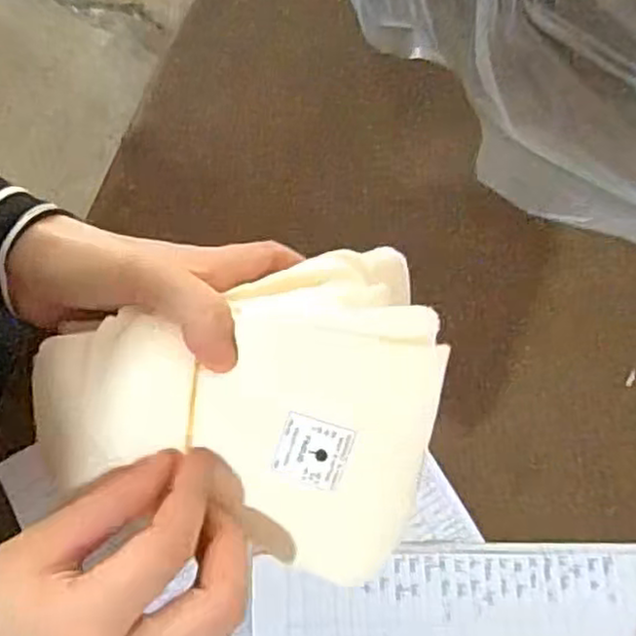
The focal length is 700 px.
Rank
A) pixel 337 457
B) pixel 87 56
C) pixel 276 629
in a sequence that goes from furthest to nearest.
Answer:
pixel 87 56 → pixel 276 629 → pixel 337 457

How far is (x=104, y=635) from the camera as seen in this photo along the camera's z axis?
231 mm

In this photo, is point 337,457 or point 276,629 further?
point 276,629

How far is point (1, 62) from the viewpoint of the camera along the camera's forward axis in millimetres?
1166

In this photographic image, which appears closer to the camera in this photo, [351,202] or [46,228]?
[46,228]

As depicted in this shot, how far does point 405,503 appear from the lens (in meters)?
0.294

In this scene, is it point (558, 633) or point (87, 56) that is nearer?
point (558, 633)

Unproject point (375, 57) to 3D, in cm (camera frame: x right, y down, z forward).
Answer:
(3.4, -15.5, 40.7)

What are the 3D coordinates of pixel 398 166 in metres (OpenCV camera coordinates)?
(0.047, -0.090, 0.410)

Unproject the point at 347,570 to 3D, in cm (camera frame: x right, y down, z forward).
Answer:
(1.0, 9.9, 29.1)

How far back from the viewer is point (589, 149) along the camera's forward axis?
16.13 inches

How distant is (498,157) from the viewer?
1.329ft

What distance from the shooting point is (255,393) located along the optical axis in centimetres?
28.2

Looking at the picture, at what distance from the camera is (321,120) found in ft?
1.353

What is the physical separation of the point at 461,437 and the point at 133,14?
1035mm

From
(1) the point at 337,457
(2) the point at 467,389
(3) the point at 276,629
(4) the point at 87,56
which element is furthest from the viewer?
(4) the point at 87,56

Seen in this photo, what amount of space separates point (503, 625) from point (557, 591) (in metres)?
0.035

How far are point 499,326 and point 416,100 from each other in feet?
0.455

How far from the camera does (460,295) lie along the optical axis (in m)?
0.413

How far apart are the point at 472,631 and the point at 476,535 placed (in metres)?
0.046

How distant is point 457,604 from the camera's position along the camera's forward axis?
0.387 meters

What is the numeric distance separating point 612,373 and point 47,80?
1.098 metres

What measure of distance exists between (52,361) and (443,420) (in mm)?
220
